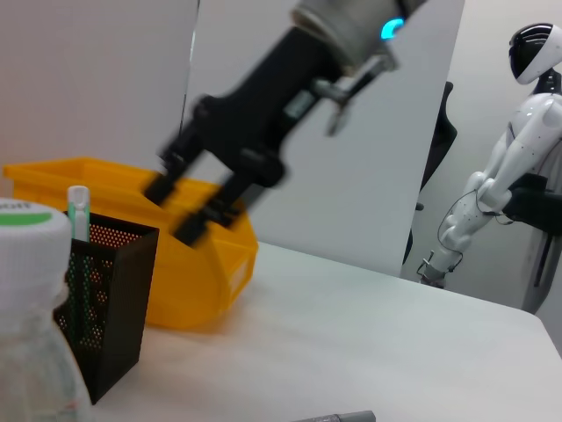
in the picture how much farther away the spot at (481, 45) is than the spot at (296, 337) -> Around 1.73 m
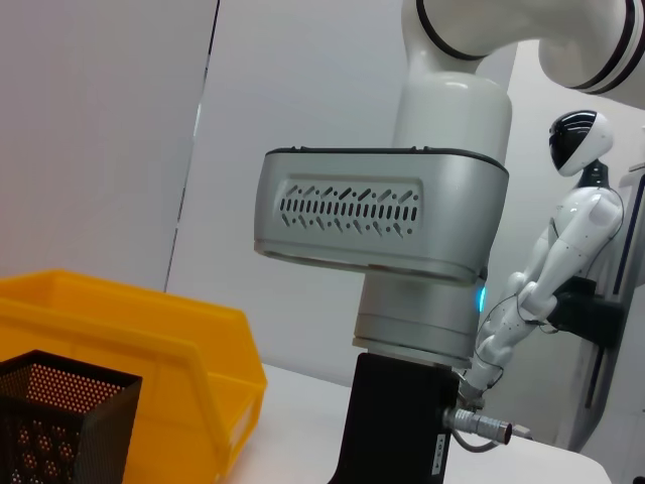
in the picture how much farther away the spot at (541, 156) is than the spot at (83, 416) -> Around 2.02 m
